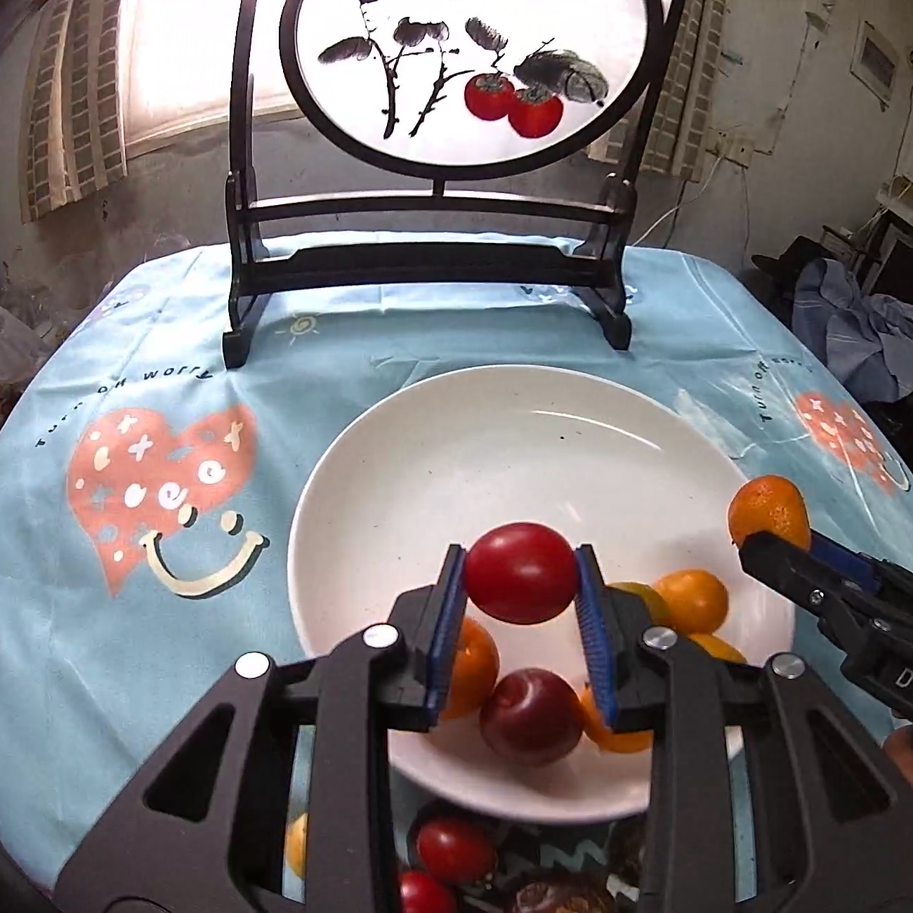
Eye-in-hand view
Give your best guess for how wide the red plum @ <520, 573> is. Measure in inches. 1.2 in
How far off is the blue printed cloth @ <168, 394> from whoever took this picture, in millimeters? 242 mm
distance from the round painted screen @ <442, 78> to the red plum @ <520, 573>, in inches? 13.8 in
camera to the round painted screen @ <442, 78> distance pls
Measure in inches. 9.5 in
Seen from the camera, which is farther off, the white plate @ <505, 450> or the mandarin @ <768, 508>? The white plate
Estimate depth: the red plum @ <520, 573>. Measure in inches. 4.1 in
